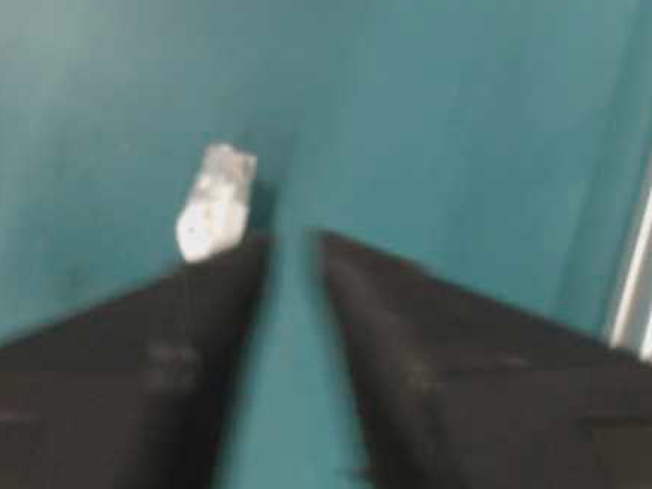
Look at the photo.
Can you tell how far the spot at pixel 537,115 is from the camera (m)? Approximately 0.235 m.
What is the depth value of the spot at pixel 51,94 (m)? Approximately 0.231 m.
What's the depth to the spot at pixel 121,455 (m)? Approximately 0.073 m.
What depth would a depth sensor at the camera report for the spot at pixel 527,150 (m)? Approximately 0.234 m.
How far away from the viewer does the spot at pixel 649,461 sit (m)? Approximately 0.075 m.
Tell me whether the spot at pixel 340,204 is closer to the camera than the spot at pixel 118,355. Write 1 for yes and 0 for no. 0
